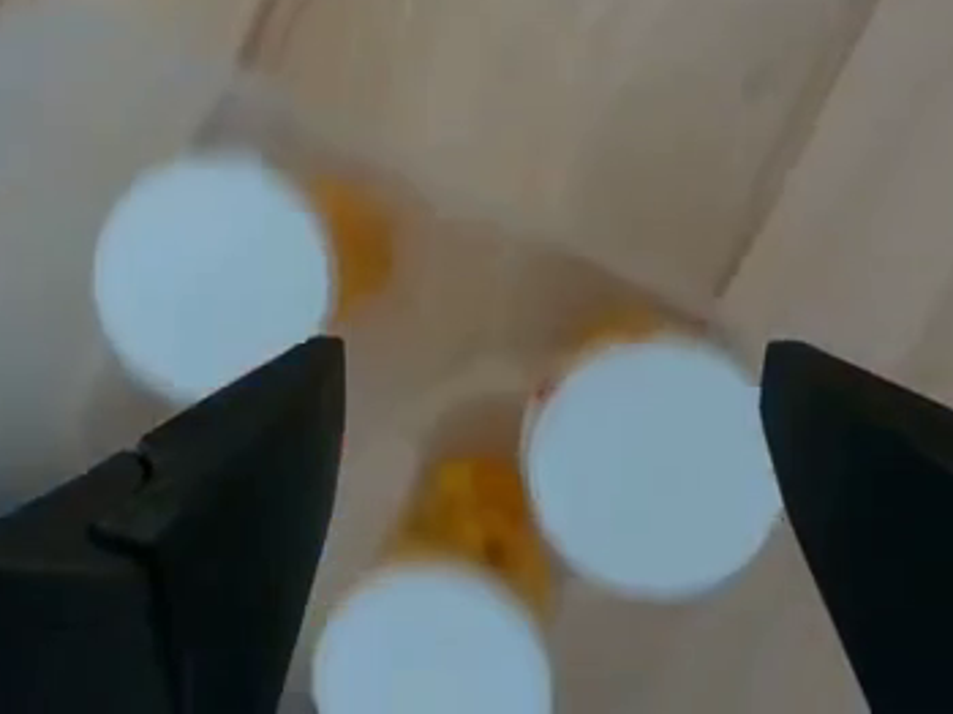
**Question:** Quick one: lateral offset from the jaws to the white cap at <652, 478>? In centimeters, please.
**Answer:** Right by 1.9 centimeters

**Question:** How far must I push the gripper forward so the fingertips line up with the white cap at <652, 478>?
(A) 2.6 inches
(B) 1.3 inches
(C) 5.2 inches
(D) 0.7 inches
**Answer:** B

